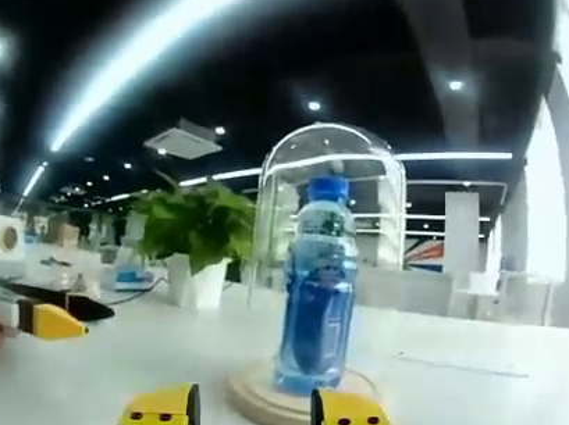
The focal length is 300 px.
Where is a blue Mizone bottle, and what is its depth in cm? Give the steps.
Position in the image: (320, 268)
Endpoints: (287, 282), (354, 289)
Span in pixels = √((354 − 287)² + (289 − 282)²) = 67 px
True span ≈ 6.2 cm
Distance = focal length × true span ÷ span in pixels = 300 × 6.2 ÷ 67 = 27.8 cm
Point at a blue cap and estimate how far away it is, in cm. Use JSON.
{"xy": [330, 188], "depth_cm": 27.3}
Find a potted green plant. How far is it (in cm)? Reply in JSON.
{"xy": [199, 227], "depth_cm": 63.6}
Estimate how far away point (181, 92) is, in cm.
313.2
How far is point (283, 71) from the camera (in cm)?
265.2
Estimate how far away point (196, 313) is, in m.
0.648
